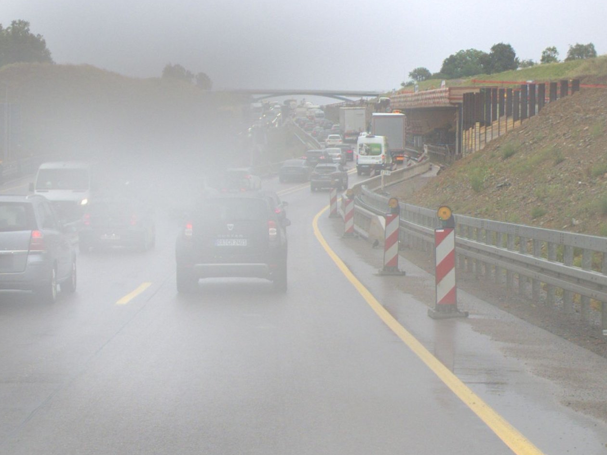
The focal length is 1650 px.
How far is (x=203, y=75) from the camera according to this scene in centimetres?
2585

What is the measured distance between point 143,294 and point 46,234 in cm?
316

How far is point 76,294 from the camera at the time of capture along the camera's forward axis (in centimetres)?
2339

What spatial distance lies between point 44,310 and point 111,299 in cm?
254

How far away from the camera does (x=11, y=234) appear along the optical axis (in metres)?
23.1

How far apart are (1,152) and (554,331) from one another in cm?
801

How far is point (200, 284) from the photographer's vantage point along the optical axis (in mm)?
25851

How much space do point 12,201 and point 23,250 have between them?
2.53 ft

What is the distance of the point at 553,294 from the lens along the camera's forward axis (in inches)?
1029

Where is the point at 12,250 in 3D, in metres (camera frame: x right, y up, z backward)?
(-4.07, -0.32, -23.07)

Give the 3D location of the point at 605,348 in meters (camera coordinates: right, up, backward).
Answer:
(3.32, -1.32, -18.20)

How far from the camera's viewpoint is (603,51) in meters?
21.8

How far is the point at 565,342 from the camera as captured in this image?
733 inches

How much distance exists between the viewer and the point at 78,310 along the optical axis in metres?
23.0

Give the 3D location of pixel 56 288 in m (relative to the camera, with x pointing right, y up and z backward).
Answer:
(-3.50, -0.87, -23.35)

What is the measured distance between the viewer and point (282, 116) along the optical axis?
2592cm
